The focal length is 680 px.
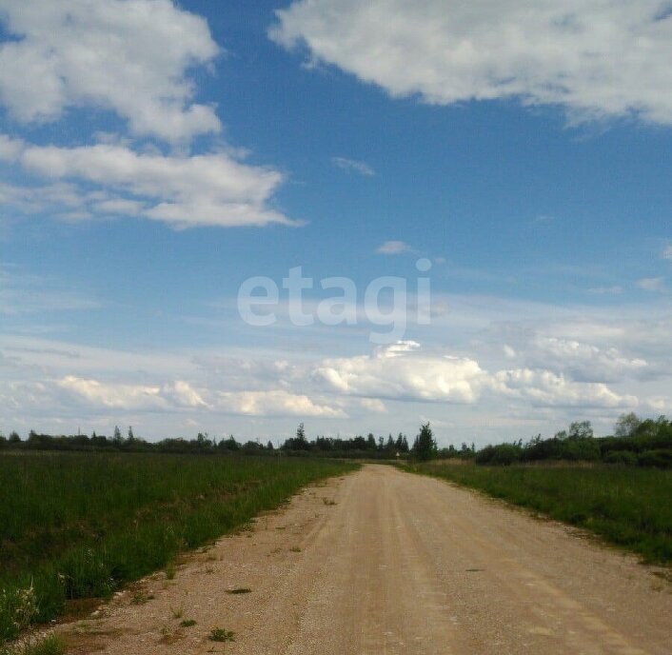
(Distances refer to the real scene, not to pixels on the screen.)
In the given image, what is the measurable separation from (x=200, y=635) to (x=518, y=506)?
15511 millimetres

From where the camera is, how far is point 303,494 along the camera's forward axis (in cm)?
2519

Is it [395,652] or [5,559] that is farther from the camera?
[5,559]

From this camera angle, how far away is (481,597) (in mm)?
8250

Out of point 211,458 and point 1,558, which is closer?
point 1,558

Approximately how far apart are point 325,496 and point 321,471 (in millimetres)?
18853

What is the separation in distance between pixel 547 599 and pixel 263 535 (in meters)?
7.43

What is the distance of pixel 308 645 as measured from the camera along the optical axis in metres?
6.47

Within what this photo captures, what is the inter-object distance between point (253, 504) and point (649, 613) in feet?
44.5

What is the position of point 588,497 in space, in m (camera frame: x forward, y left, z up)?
(18.83, -7.01, -4.71)

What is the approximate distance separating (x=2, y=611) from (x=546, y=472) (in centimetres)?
2725

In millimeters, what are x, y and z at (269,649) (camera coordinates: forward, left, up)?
(6348, 619, -3014)

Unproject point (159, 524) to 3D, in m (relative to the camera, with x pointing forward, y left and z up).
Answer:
(14.94, 3.89, -4.33)

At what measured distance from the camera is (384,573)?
9.82m

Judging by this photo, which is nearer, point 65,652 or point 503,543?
point 65,652

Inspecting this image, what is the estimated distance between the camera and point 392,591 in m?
8.63

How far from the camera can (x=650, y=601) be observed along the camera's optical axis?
8227mm

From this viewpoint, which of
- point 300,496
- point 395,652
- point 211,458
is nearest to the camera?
point 395,652

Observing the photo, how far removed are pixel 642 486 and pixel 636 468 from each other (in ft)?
50.7

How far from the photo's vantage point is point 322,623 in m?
7.21

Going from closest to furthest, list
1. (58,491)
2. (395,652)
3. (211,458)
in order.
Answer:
(395,652) < (58,491) < (211,458)

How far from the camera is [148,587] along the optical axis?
931 cm

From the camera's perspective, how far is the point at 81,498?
16.5m
